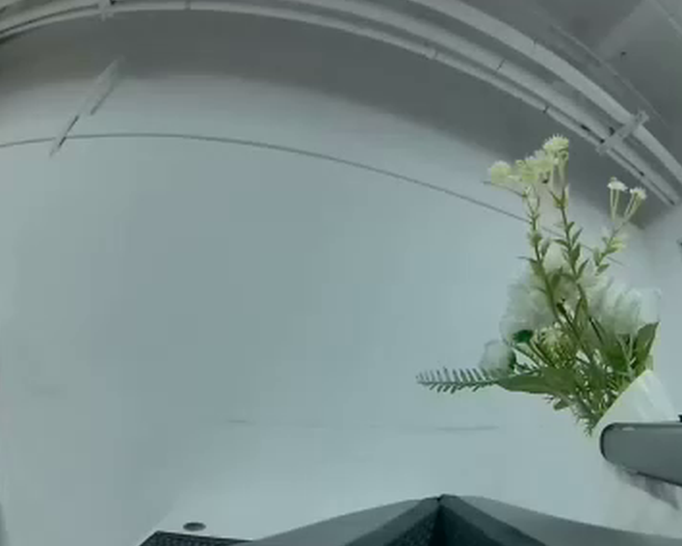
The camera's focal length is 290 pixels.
The surface at 436,261 lies at a distance from the surface at 276,327 of about 799 millimeters.
Looking through the camera, the surface at 436,261 is about 1403 millimeters away.
Depth-wise, the surface at 276,327 exceeds the surface at 615,485 by 1111 millimeters.
